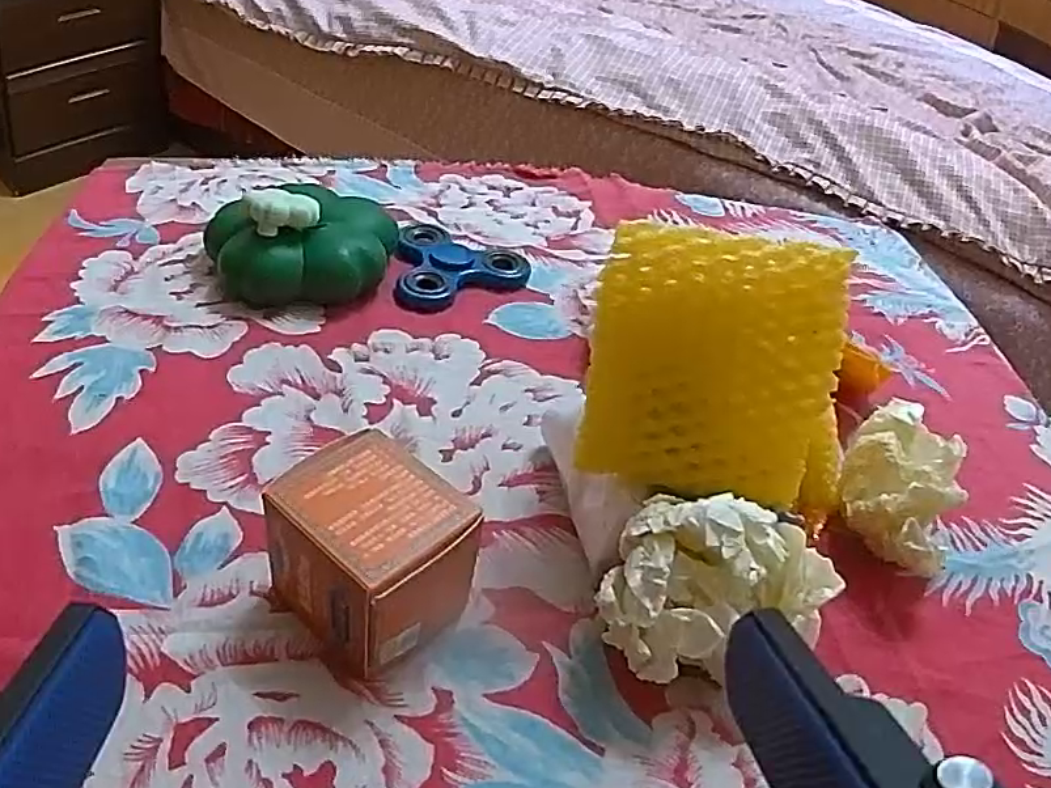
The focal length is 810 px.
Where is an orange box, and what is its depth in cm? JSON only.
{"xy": [371, 538], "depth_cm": 21.1}
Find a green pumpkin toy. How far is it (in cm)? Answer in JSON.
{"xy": [283, 242], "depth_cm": 36.1}
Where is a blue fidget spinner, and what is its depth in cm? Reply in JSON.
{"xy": [443, 266], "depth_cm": 39.4}
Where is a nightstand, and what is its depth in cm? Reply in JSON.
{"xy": [58, 29], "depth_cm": 145.8}
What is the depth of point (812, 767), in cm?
7.9
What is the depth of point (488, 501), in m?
0.285
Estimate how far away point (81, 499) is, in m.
0.267
